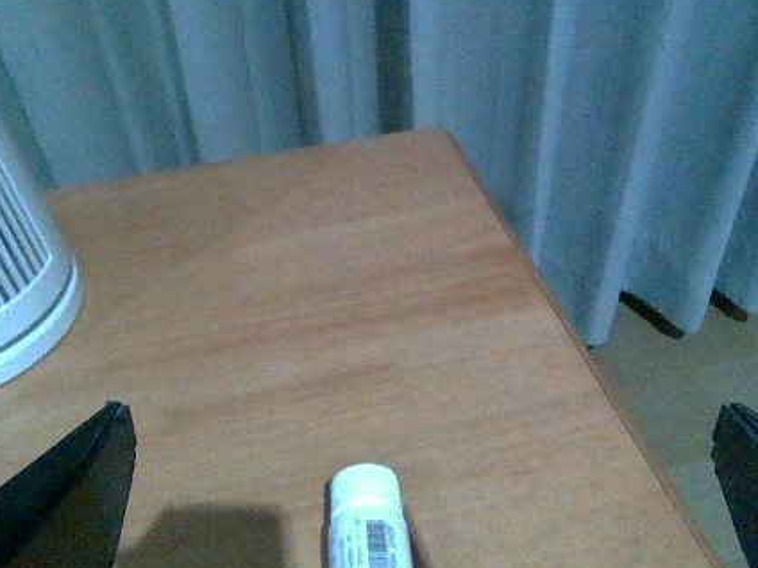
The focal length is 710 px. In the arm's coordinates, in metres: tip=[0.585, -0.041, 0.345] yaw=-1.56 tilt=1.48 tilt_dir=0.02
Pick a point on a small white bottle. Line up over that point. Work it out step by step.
Small white bottle: pixel (374, 554)
Going straight down, the gripper lands: below the image
Gap right in the image ≈ -0.017 m
Gap up in the image ≈ 0.068 m
Image right, in the arm's axes = (cos(yaw), sin(yaw)) = (cos(-1.56), sin(-1.56)) = (0.011, -1.000)
Image up, in the arm's axes = (-sin(yaw), cos(yaw)) = (1.000, 0.011)
Move = gap right × image right + gap up × image up = -0.017 × (0.011, -1.000) + 0.068 × (1.000, 0.011) = (0.068, 0.018) m
New position = tip + move = (0.585, -0.041) + (0.068, 0.018) = (0.653, -0.023) m
Distance to move = √(0.068² + 0.018²) = 0.070 m
Lined up before the move (within 0.02 m)? 0.070 ≥ 0.02, so no
